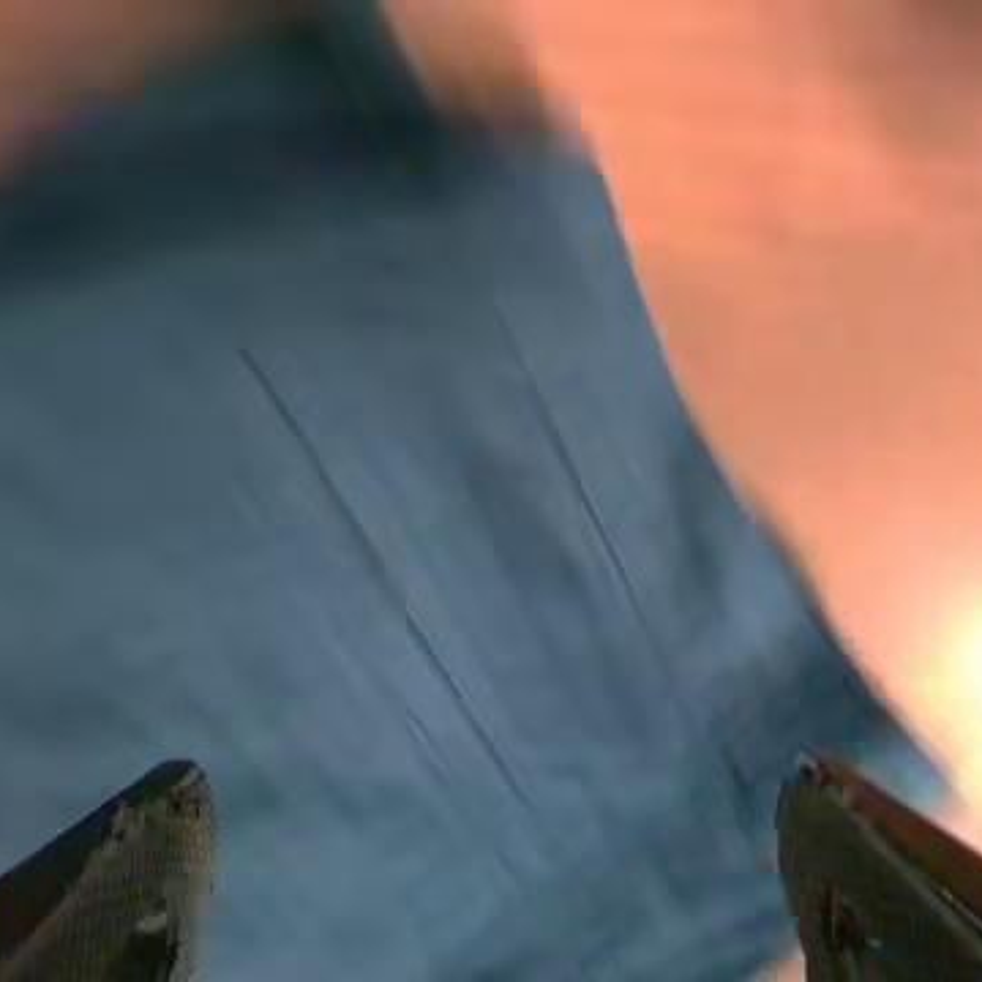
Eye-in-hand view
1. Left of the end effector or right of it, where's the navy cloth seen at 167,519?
Left
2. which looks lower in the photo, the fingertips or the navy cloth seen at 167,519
The fingertips
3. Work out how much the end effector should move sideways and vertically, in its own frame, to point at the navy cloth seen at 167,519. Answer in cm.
Left 8.2 centimeters, down 3.1 centimeters
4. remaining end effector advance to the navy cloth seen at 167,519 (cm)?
12.5 centimeters
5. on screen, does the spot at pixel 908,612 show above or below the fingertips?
Above
